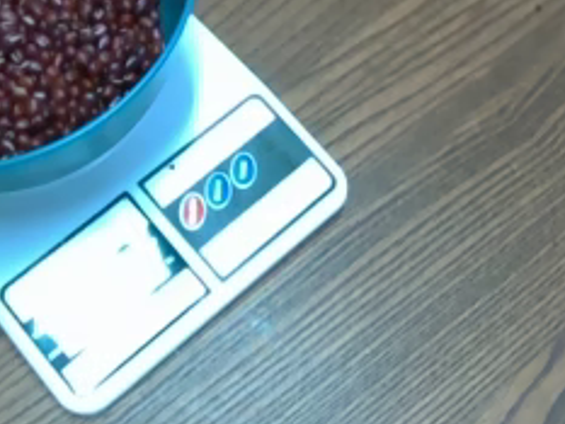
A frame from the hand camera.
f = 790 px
Relative to the camera, point (524, 192) sits at a depth of 37 cm.
Relative to the camera, point (204, 216) sits at a depth of 33 cm.
Relative to the camera, point (476, 47) sits at a depth of 39 cm.
